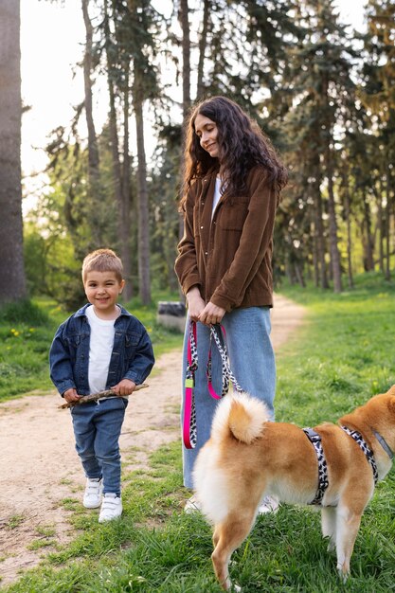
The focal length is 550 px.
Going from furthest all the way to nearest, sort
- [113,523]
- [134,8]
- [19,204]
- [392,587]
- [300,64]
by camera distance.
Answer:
[300,64], [134,8], [19,204], [113,523], [392,587]

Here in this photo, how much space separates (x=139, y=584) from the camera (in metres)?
2.63

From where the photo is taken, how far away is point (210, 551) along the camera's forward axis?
119 inches

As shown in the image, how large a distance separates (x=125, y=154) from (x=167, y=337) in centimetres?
1052

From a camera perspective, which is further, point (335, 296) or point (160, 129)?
point (335, 296)

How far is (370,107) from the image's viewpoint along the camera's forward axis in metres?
17.5

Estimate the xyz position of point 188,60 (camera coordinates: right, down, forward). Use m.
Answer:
(-0.26, -6.40, 14.89)

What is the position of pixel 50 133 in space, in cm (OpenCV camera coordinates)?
(-491, -547, 1841)

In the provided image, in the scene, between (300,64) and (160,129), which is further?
(300,64)

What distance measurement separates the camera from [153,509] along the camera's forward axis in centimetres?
372

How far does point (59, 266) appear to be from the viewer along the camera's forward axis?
52.3 feet

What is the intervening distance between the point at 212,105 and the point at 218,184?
0.49 m

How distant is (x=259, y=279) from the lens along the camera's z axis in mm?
3510

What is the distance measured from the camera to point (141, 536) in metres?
3.15

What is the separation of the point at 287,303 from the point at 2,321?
21.2 m

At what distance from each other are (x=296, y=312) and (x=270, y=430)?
1984 centimetres

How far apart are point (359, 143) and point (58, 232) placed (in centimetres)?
2039

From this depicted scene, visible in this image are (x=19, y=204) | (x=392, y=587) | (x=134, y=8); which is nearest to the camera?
(x=392, y=587)

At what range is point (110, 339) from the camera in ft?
12.4

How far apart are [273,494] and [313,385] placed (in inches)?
184

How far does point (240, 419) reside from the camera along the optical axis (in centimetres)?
257

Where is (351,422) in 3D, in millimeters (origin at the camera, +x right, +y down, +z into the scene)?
(857, 697, 3055)
